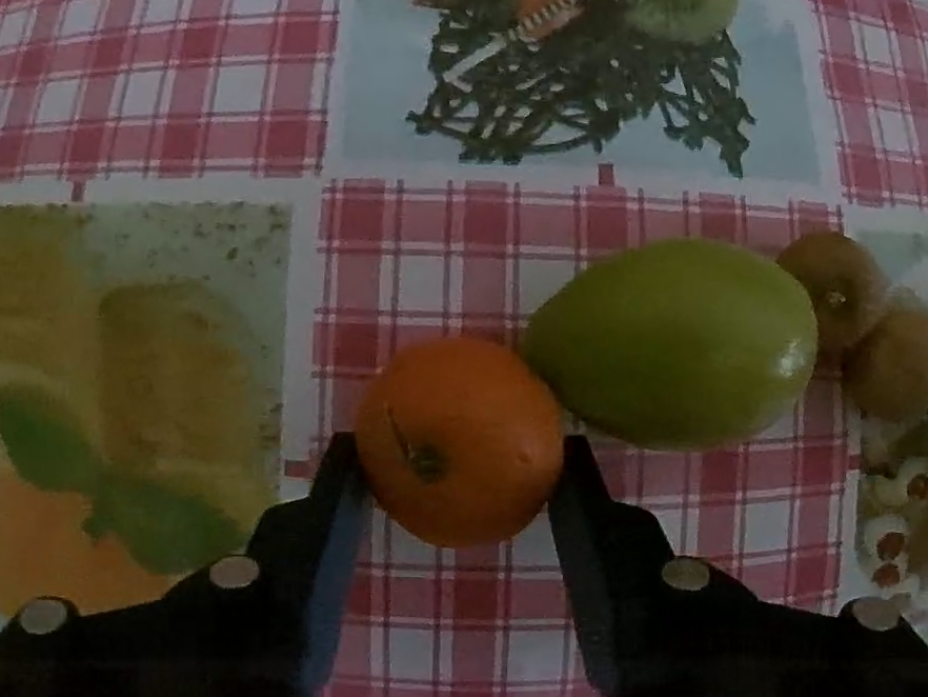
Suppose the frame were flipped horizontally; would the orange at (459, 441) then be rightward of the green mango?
yes
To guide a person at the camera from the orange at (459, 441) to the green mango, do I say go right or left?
right
